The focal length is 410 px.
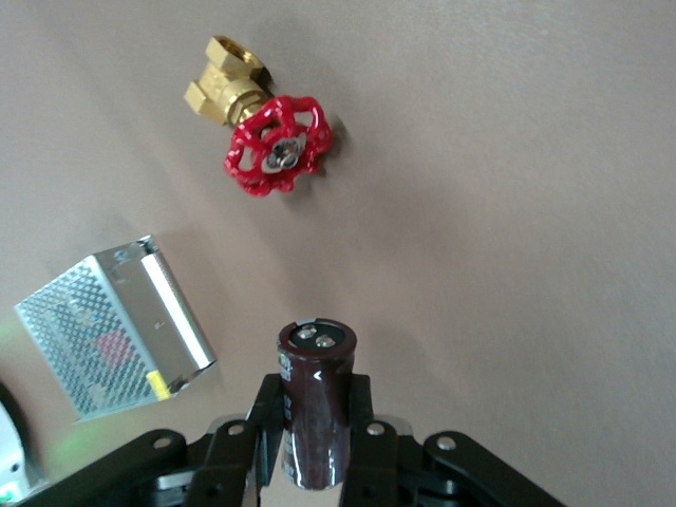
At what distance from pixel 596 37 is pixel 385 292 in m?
0.138

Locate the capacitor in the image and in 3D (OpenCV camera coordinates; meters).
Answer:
(316, 397), at (-0.009, 0.050, 0.146)

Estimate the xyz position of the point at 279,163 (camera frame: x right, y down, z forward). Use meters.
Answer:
(-0.027, -0.042, 0.180)

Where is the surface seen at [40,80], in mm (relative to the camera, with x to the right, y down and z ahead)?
(-198, -117, 268)

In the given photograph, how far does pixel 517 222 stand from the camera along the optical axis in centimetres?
17.9

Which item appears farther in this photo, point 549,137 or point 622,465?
point 622,465

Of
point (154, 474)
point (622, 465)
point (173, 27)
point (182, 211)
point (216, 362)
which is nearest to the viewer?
point (154, 474)

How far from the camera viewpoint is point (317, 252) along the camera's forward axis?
222 mm

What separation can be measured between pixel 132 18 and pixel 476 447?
266 mm

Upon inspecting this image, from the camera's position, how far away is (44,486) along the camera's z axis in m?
0.446

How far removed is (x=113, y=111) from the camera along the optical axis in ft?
0.825

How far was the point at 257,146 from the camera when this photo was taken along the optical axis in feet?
0.541

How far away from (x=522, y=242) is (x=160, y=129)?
209 millimetres

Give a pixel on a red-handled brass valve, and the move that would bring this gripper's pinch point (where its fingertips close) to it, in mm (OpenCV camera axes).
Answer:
(278, 146), offset (-17, -110, 10)

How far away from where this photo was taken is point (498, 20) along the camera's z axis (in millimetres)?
159

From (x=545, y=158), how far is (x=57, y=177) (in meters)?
0.313

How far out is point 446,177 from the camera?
0.185 metres

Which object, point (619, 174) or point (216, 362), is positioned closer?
point (619, 174)

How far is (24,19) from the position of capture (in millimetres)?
258
